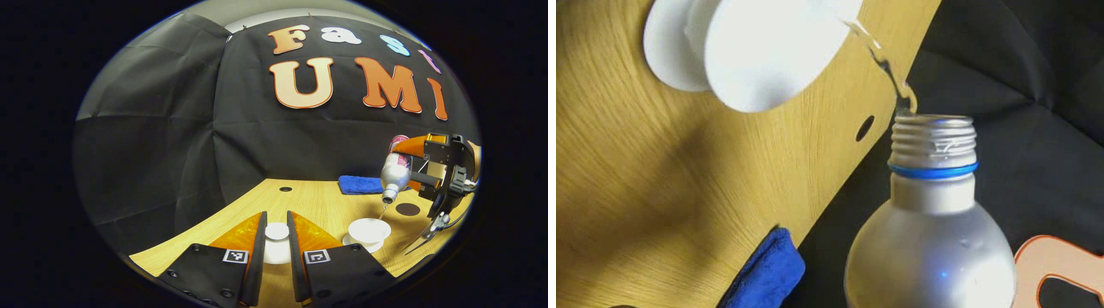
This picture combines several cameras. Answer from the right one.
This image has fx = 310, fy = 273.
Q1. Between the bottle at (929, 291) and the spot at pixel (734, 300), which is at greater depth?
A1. spot at pixel (734, 300)

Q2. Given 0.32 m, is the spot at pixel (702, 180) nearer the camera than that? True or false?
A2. True

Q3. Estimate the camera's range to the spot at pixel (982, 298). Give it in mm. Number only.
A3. 70

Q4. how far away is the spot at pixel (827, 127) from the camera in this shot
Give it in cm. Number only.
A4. 40.4

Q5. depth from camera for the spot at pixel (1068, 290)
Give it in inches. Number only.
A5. 15.8

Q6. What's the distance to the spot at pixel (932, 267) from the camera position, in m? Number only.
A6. 0.074

